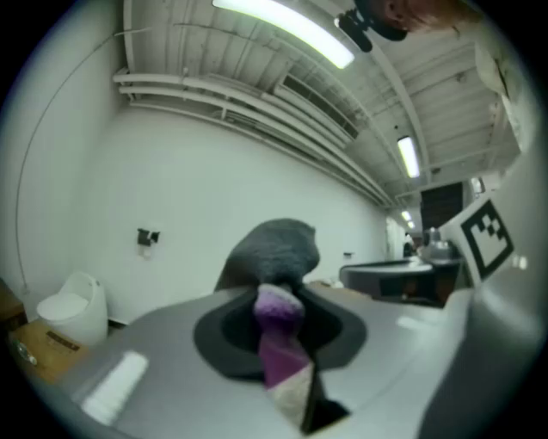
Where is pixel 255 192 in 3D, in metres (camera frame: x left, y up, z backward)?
(0.222, 0.318, -1.489)

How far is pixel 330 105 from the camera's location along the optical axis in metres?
1.227

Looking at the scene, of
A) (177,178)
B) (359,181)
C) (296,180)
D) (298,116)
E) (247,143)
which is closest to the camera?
(177,178)

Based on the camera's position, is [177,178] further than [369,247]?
No

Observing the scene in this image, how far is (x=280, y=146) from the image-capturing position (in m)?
1.652

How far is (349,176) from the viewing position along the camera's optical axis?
2.396 meters

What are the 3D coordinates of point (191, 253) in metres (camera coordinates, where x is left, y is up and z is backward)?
(0.776, -0.320, -1.078)

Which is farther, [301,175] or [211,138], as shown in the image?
[301,175]

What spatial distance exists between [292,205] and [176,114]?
6.309ft

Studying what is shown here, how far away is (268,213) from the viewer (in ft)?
5.048

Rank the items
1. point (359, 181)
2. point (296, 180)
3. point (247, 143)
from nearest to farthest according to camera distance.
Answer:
point (247, 143) → point (296, 180) → point (359, 181)

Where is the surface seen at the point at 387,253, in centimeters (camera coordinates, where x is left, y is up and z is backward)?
(-384.9, -115.5, -348.0)

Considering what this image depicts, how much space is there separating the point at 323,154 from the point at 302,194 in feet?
2.305

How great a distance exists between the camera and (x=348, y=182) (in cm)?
235.4

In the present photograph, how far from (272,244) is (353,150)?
276.0 centimetres

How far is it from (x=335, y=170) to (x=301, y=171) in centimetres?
80.2

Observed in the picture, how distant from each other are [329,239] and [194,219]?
1925mm

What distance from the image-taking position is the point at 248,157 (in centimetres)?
151.0

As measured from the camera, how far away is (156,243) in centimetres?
93.0

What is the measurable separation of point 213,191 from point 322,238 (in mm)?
1634

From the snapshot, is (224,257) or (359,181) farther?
(359,181)

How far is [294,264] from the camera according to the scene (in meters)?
0.093

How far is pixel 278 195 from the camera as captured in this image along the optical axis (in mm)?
1641
